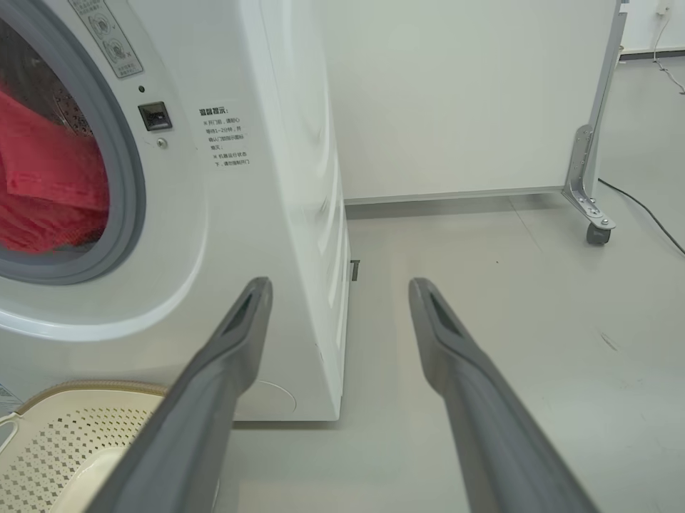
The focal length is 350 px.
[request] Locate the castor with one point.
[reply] (594, 227)
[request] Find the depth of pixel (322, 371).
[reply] Roughly 422 mm from the viewpoint.
